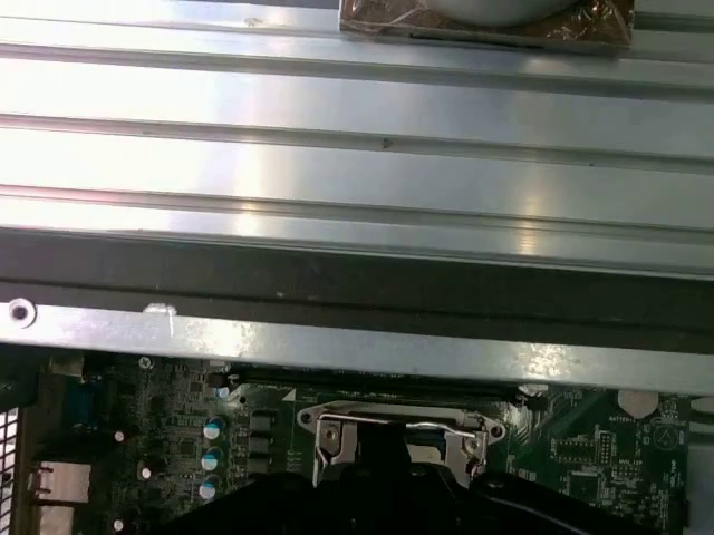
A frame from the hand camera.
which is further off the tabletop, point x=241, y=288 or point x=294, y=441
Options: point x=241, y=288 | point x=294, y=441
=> point x=241, y=288
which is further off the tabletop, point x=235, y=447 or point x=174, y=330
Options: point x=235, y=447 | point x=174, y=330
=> point x=174, y=330
